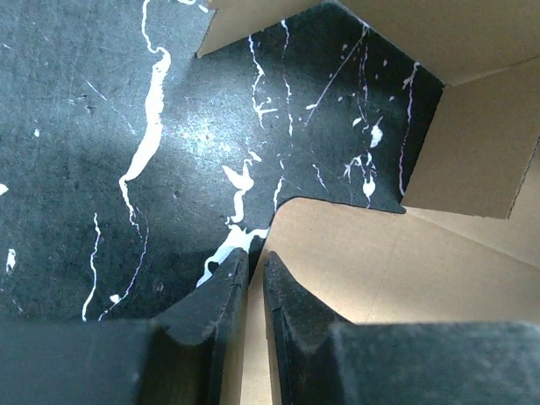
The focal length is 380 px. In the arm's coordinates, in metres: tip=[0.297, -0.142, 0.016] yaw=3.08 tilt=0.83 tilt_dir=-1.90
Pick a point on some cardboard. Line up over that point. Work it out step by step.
Cardboard: at (472, 39)
Going straight down, the gripper lands at: (252, 257)
Error right in the image ≈ 0.065 m
Error up in the image ≈ 0.079 m
Image right, in the arm's axes = (cos(yaw), sin(yaw)) = (cos(3.08), sin(3.08)) = (-0.998, 0.062)
Image up, in the arm's axes = (-sin(yaw), cos(yaw)) = (-0.062, -0.998)
Move = error right × image right + error up × image up = 0.065 × (-0.998, 0.062) + 0.079 × (-0.062, -0.998) = (-0.070, -0.075) m
New position = tip + move = (0.297, -0.142) + (-0.070, -0.075) = (0.227, -0.217) m
Length of the move = √((-0.070)² + (-0.075)²) = 0.103 m
Lined up before moving (within 0.02 m)? 0.103 ≥ 0.02, so no
